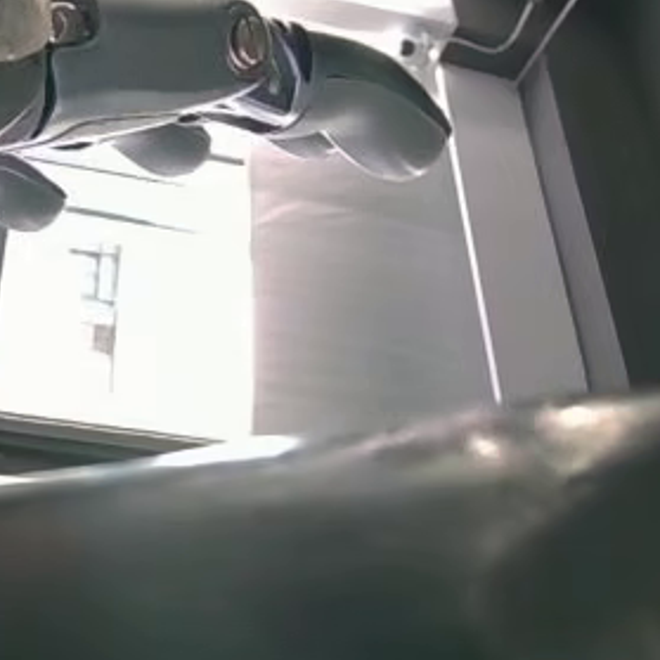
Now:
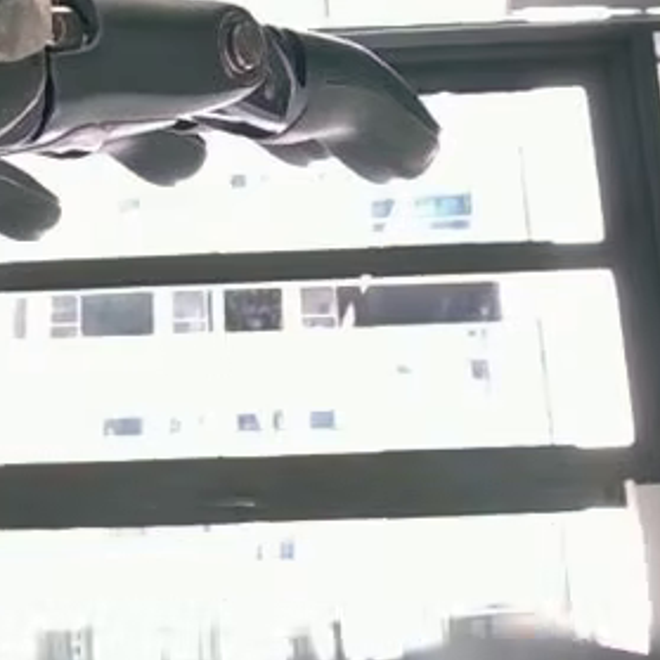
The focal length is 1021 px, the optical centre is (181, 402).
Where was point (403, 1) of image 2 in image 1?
[149, 410]
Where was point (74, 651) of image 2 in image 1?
out of view
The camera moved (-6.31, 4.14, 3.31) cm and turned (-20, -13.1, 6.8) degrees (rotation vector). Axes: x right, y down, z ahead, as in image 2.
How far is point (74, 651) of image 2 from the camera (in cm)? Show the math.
Same point in image 1: out of view, so can't triangulate
Estimated depth: about 190.6 cm
